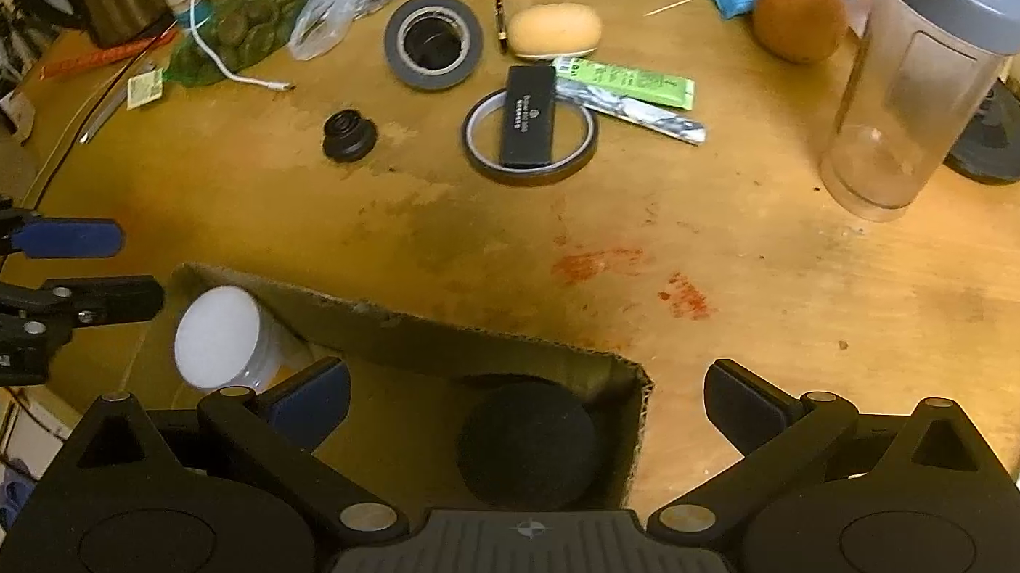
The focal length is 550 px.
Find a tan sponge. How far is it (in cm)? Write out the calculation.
Pixel: (555, 30)
Edge pixels: (507, 33), (602, 30)
Size in the image = √((602 - 507)² + (33 - 30)²) = 95 px
Actual size ≈ 6.8 cm
Depth = focal length × actual size / size in the image = 550 × 6.8 / 95 = 39.4 cm
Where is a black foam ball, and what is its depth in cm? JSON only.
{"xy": [528, 444], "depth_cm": 20.8}
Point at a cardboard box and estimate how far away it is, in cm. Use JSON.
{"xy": [406, 329], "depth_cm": 22.6}
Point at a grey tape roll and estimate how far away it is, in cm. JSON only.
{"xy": [433, 40], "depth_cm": 38.5}
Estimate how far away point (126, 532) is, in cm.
4.3
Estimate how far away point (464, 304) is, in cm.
30.0
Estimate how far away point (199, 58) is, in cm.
43.2
